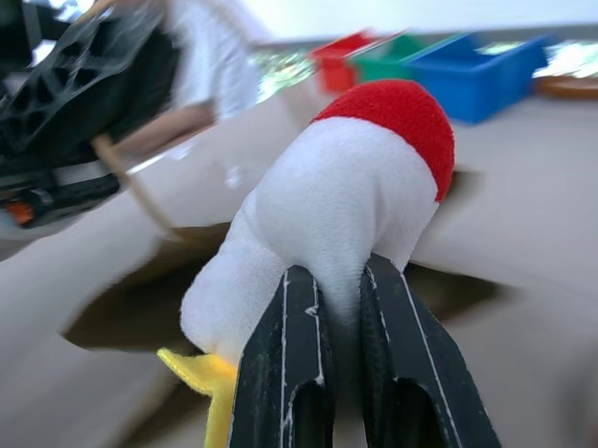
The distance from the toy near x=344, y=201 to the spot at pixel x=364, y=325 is 2.8 centimeters.
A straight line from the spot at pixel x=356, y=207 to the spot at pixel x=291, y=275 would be 2.2 centimeters long.
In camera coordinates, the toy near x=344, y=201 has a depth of 8.6 centimeters.
